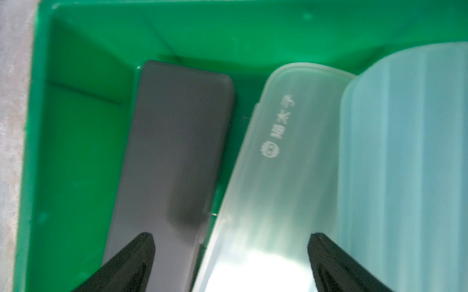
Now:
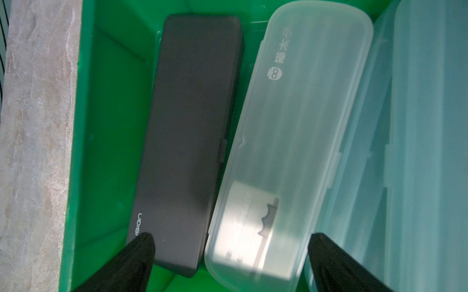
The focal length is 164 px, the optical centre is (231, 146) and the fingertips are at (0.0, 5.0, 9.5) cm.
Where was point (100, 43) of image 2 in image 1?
[55, 98]
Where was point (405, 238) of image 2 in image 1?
out of view
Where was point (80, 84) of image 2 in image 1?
[29, 138]
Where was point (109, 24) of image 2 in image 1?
[68, 76]
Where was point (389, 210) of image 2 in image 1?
out of view
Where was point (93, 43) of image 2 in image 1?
[46, 100]
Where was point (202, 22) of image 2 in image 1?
[187, 75]
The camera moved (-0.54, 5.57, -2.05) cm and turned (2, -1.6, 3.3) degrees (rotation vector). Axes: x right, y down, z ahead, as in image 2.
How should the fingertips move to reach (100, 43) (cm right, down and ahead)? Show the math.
In image 1: (55, 98)
Lens distortion: small
Without the rotation = (55, 98) rotated by (-2, 1.6, -3.3) degrees = (64, 115)
Parallax in y = 115 - 43 = 72 px
Pixels from centre = 115 - 146 = -31 px
Depth = (focal length * move down - pixels from centre * move ahead) / parallax = (164 * 5.57 - (-31) * (-2.05)) / 72 = (913.48 - 63.55) / 72 = 849.93 / 72 = 11.8 cm
Right of the camera: about -9.5 cm
Down from the camera: about -7.0 cm
From the fingertips = (right, down, depth) - fingertips = (-9.5, -7.0, 11.8) - (0.0, 5.0, 9.5) = (-9.5, -12.0, 2.3) cm
Between the fingers? no
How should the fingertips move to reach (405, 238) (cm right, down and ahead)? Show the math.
In image 1: out of view, so can't triangulate
Estimated depth: about 9.5 cm
Right of the camera: about 10.1 cm
Down from the camera: about 5.0 cm
From the fingertips = (right, down, depth) - fingertips = (10.1, 5.0, 9.5) - (0.0, 5.0, 9.5) = (10.1, 0.0, 0.0) cm
Between the fingers? no
